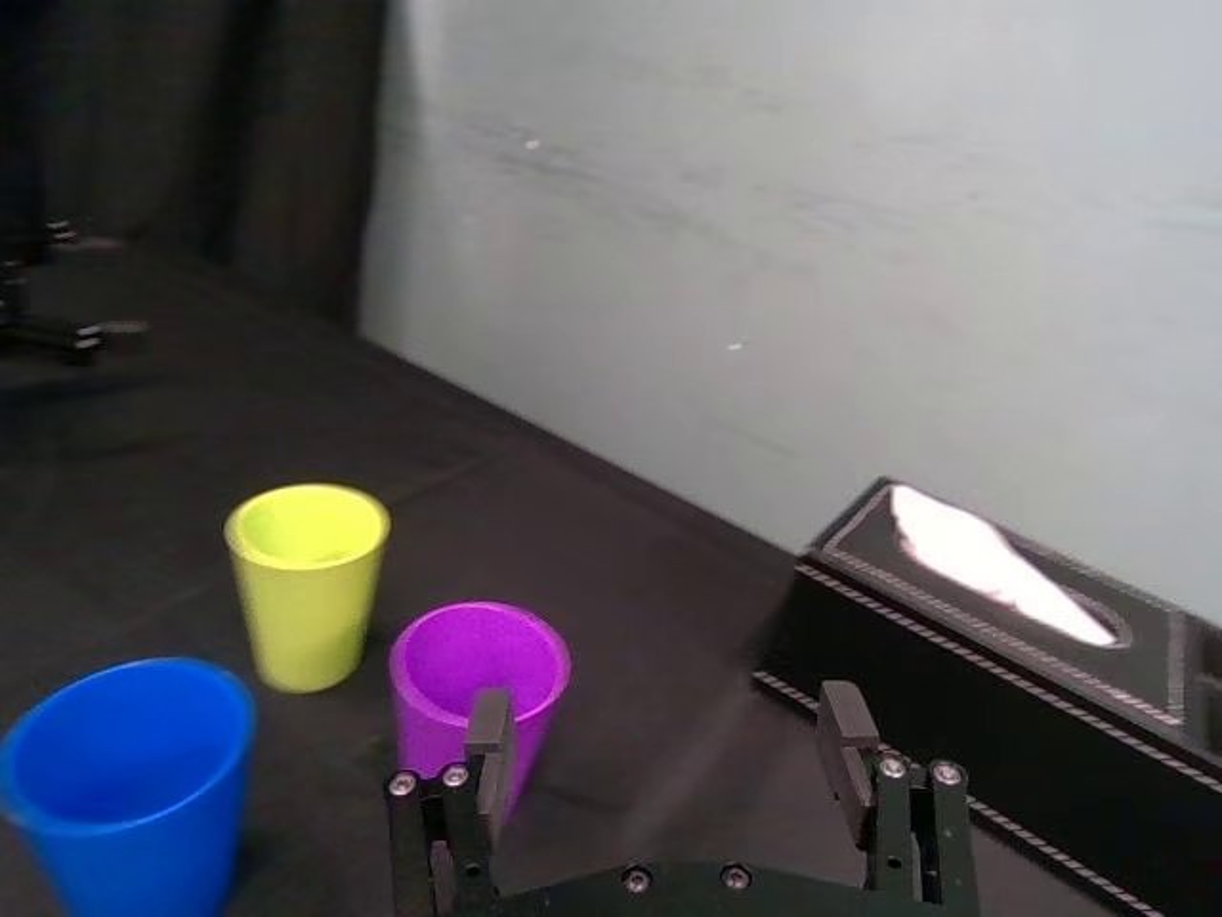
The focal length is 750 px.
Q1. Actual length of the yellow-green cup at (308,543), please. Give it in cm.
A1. 9.5

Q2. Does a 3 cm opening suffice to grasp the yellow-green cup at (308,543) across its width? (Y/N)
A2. N

